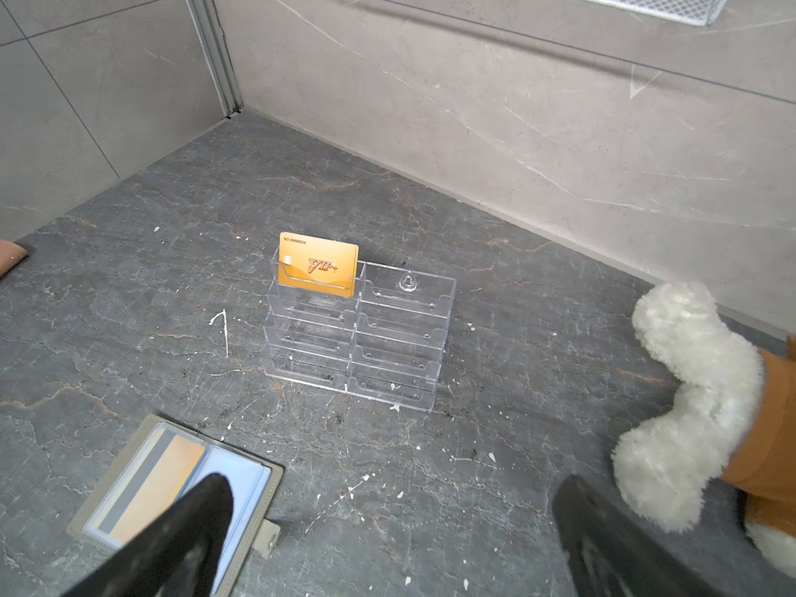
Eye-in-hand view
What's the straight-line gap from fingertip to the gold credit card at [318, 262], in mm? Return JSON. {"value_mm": 301}
